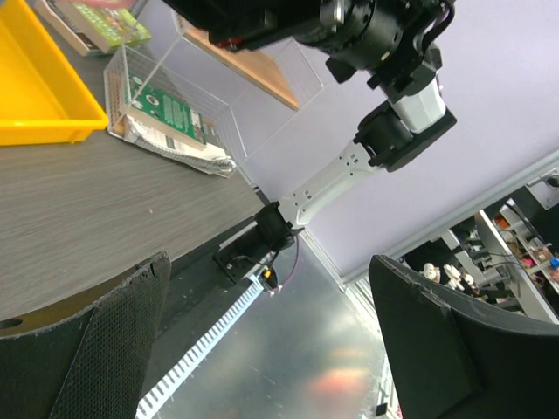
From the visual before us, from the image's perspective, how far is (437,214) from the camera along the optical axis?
2.851 feet

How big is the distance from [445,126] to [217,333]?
0.476 metres

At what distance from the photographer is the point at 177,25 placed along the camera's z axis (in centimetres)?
54.9

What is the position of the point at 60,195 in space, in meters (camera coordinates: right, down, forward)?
(-0.324, -0.023, 0.500)

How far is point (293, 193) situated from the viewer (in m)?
0.638

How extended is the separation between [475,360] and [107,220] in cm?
56.2

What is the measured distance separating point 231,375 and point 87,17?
0.781 metres

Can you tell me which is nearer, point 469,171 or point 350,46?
point 350,46

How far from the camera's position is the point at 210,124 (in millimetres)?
930

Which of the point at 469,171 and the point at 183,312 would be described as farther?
the point at 469,171

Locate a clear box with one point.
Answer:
[167, 105]

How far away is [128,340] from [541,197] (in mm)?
1052

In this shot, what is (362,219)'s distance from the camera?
0.947 meters

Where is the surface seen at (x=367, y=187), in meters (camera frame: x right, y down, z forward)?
(0.233, -0.064, 0.920)

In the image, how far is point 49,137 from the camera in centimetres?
51.5

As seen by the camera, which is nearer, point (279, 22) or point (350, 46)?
point (279, 22)

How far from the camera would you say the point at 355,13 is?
22.0 centimetres

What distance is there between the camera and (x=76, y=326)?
0.239ft
